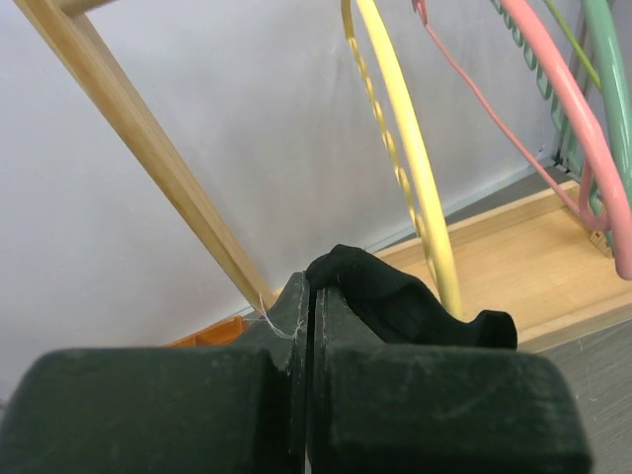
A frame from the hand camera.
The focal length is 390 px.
(1) Guess how far point column 514, row 246 is from the lens. (Unit: centimeters) Digits only.
Solution: 66.8
(2) the depth at point column 367, row 142, in centimeters? Digits only.
Solution: 63.2
(3) What's the z-distance of point column 62, row 341 from the camera, in centimeters? Digits only.
Solution: 65.8
(4) How far apart, point to point, are point column 62, row 341 and point column 514, row 246, in centimeters? Digits only.
Solution: 79.7
(5) For this image, determine the depth of point column 360, row 117. (Unit: centimeters) Digits only.
Solution: 59.9
